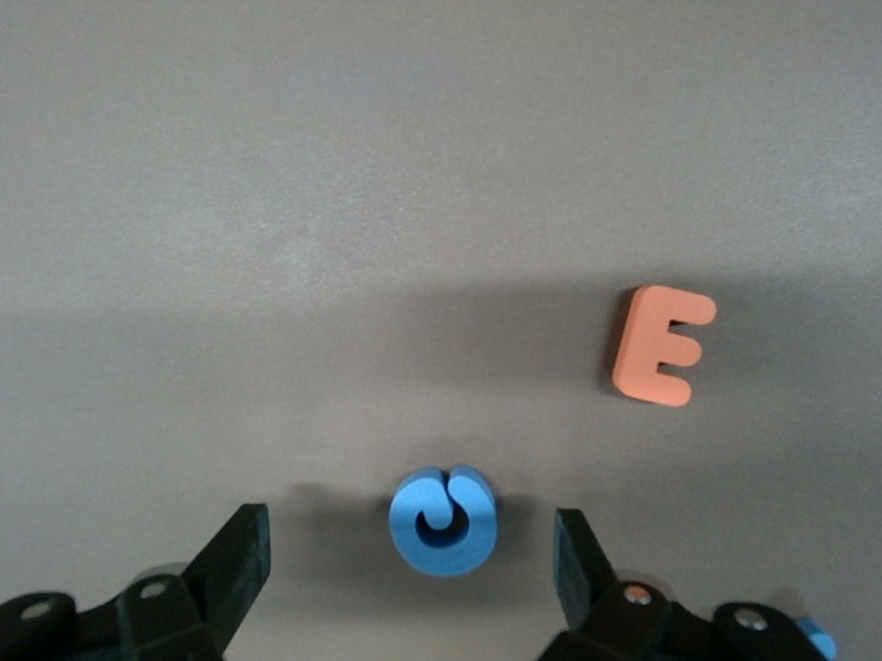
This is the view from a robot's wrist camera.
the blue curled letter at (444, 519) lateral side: Right
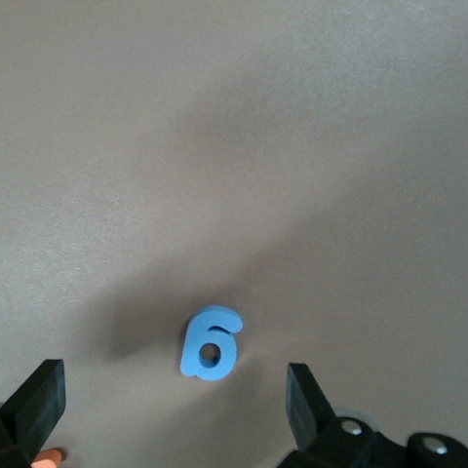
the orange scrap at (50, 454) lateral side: Left
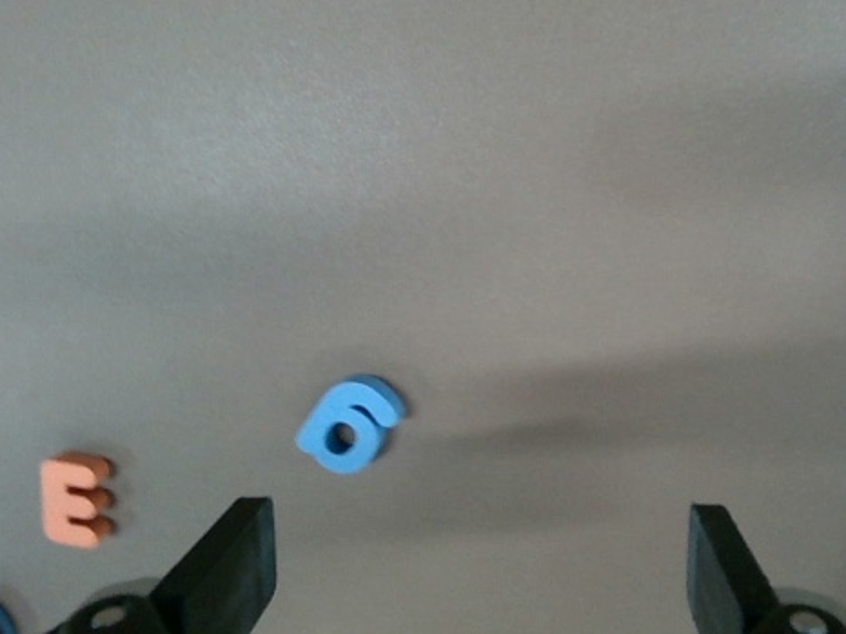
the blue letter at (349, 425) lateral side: Left
